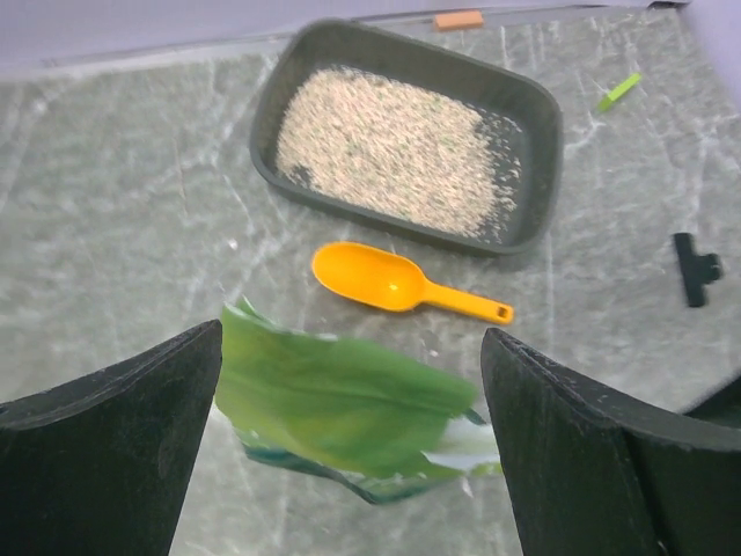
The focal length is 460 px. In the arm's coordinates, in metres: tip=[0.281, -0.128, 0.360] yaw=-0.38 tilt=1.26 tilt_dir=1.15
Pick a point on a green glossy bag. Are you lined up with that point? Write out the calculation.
Green glossy bag: at (347, 400)
Where the gripper would land if lowered vertically: (340, 361)
Gap right in the image ≈ 0.007 m
Gap up in the image ≈ -0.011 m
Image right, in the arm's axes = (cos(yaw), sin(yaw)) = (cos(-0.38), sin(-0.38)) = (0.929, -0.371)
Image up, in the arm's axes = (-sin(yaw), cos(yaw)) = (0.371, 0.929)
Move = gap right * image right + gap up * image up = 0.007 * (0.929, -0.371) + (-0.011) * (0.371, 0.929) = (0.002, -0.013) m
Goal = tip + move = (0.281, -0.128) + (0.002, -0.013) = (0.283, -0.141) m
Distance to move = sqrt(0.002^2 + (-0.013)^2) = 0.013 m
Lined up (within 0.02 m)? 0.013 < 0.02, so yes
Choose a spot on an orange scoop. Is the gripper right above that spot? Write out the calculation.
Orange scoop: at (393, 280)
Where the gripper would land if lowered vertically: (340, 361)
Gap right in the image ≈ 0.076 m
Gap up in the image ≈ 0.149 m
Image right, in the arm's axes = (cos(yaw), sin(yaw)) = (cos(-0.38), sin(-0.38)) = (0.929, -0.371)
Image up, in the arm's axes = (-sin(yaw), cos(yaw)) = (0.371, 0.929)
Move = gap right * image right + gap up * image up = 0.076 * (0.929, -0.371) + 0.149 * (0.371, 0.929) = (0.126, 0.110) m
Goal = tip + move = (0.281, -0.128) + (0.126, 0.110) = (0.407, -0.018) m
Distance to move = sqrt(0.126^2 + 0.110^2) = 0.167 m
Lined up (within 0.02 m)? 0.167 >= 0.02, so no
